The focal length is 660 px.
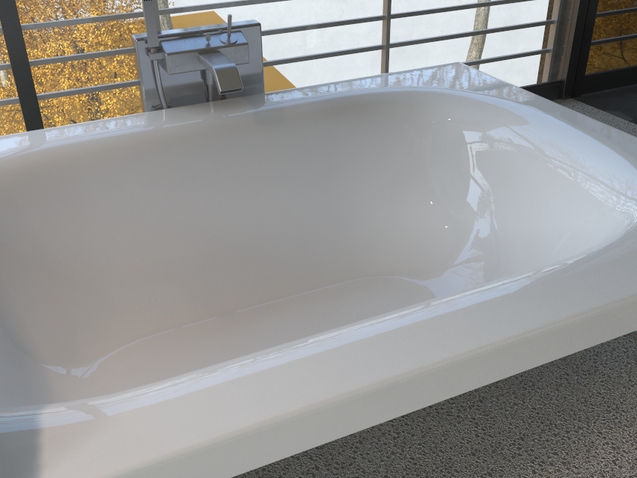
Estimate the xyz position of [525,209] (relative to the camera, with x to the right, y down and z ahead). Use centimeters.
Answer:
(59, -8, 190)

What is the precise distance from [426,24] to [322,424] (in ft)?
13.2

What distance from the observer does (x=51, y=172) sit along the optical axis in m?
1.76

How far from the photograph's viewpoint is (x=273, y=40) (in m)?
4.10

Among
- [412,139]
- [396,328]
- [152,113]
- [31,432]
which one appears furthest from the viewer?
[412,139]

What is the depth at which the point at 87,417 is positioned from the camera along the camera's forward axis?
0.93 meters

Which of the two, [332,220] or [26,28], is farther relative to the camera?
[26,28]

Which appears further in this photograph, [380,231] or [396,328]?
[380,231]

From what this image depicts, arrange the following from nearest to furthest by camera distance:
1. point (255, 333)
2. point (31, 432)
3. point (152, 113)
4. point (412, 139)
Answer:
point (31, 432) → point (255, 333) → point (152, 113) → point (412, 139)

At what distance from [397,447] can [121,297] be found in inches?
33.7

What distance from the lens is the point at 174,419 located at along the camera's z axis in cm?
93

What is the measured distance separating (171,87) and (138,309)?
698 millimetres

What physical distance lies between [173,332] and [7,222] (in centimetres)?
52

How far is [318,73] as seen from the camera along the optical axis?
430 centimetres

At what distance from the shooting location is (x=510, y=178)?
195 cm

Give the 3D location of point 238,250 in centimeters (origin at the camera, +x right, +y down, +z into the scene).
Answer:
(-24, 3, 198)

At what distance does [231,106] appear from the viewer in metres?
2.03

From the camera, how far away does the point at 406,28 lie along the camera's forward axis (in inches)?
175

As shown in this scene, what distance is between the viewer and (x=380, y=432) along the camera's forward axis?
5.15 ft

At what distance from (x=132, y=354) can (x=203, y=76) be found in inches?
34.9

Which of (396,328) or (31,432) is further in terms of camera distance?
(396,328)

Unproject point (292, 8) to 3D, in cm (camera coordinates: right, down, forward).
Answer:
(-16, -143, 408)

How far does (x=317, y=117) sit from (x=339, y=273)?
488 mm
